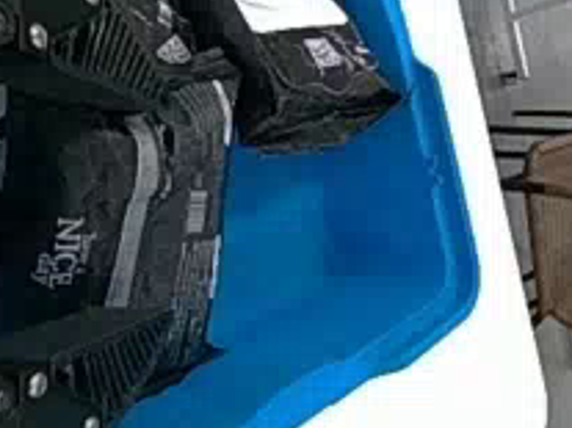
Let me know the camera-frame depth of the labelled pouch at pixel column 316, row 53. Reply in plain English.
Around 24.2 cm.
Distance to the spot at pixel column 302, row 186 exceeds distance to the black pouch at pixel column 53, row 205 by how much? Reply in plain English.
That's about 12.8 cm.
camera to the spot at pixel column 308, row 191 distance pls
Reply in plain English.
The depth is 31.5 cm.
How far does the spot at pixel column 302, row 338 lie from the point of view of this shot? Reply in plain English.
Roughly 25.6 cm.
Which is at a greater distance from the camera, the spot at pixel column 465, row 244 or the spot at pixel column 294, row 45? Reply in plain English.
The spot at pixel column 465, row 244 is further.
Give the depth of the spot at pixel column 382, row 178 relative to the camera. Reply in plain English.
Roughly 29.4 cm from the viewpoint.
